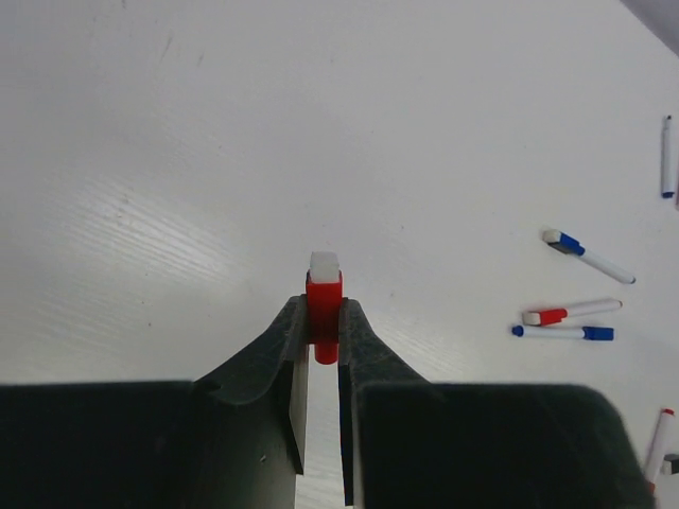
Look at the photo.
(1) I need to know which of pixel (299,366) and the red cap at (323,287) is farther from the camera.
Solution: The red cap at (323,287)
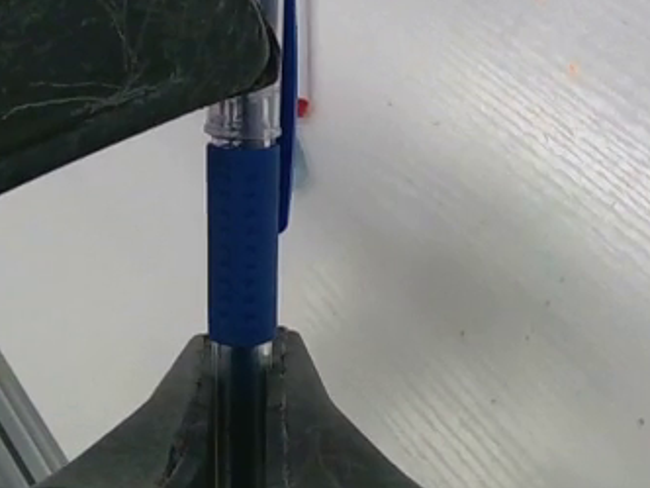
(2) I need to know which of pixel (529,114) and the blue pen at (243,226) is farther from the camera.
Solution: Pixel (529,114)
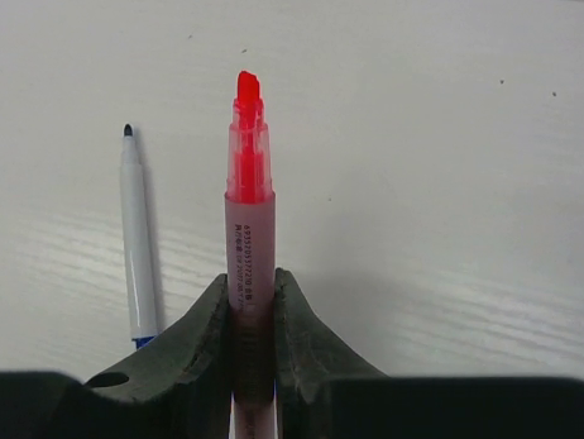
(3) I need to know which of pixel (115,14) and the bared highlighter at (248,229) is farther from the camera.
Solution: Pixel (115,14)
